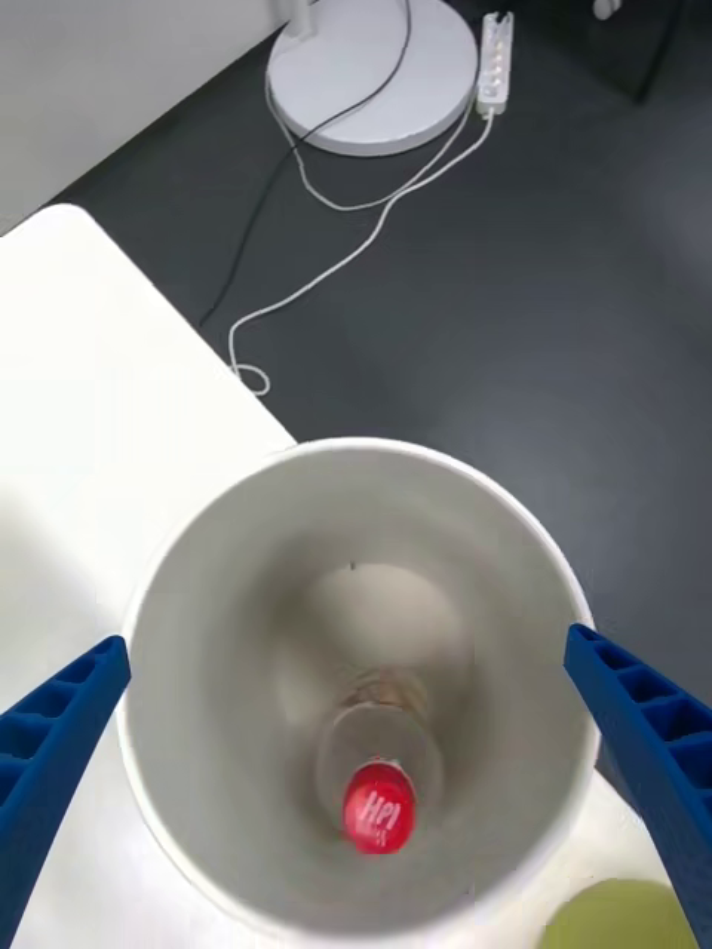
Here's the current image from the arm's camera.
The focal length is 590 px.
From the white power strip at x=493, y=86 to the bottle at x=378, y=765 it is 178.0 cm.
In reality, the red cap at x=378, y=805 is 2.8 cm wide.
